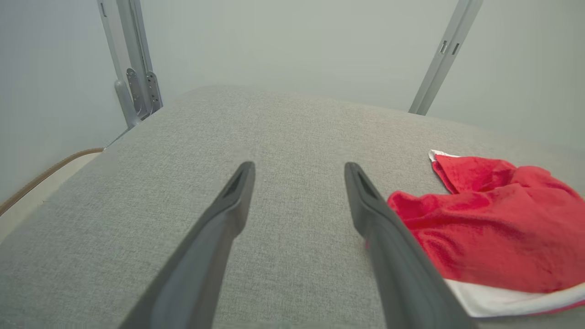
### I'd like to know the distance between the surface at [281, 69] and the surface at [104, 251]. (in mm) Digits only.
707

### So how far away from us is the surface at [281, 69] in this picture? (in mm) Digits only.
760

### is the surface at [104, 251] further away than 400 mm from cam
Reply YES or NO.
NO

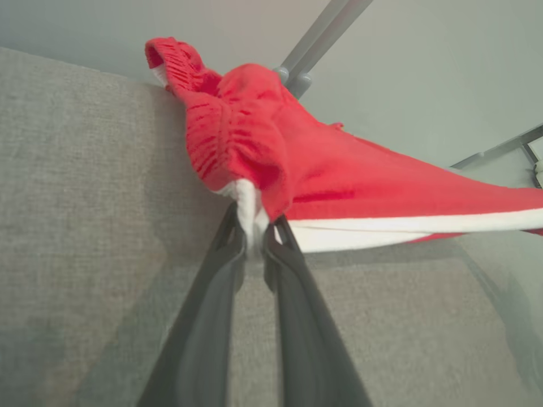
### I'd like to know the distance between the surface at [361, 86] and the surface at [8, 207]. (in mm) Digits only.
588

### So how far away from us is the surface at [414, 380] in this picture? (in mm) Digits only.
174

### is the surface at [361, 86] further away than 220 mm from cam
Reply YES or NO.
YES

